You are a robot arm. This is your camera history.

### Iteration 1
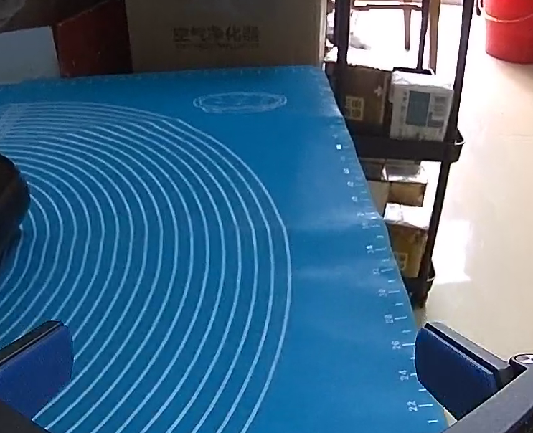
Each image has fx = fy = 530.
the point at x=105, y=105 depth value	0.53 m
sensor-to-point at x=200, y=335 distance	0.28 m
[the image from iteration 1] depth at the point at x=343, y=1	0.64 m

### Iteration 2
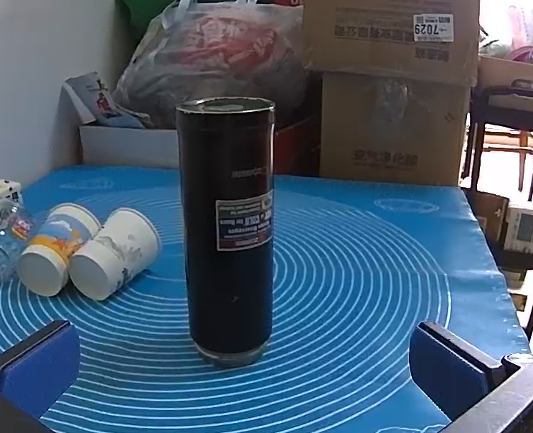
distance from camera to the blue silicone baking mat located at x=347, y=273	0.56 m
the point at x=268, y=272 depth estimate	0.39 m
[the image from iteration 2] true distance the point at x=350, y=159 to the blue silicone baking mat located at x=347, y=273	0.38 m
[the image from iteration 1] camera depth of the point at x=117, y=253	0.33 m
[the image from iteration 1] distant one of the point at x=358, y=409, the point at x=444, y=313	the point at x=444, y=313
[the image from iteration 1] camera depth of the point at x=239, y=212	0.37 m
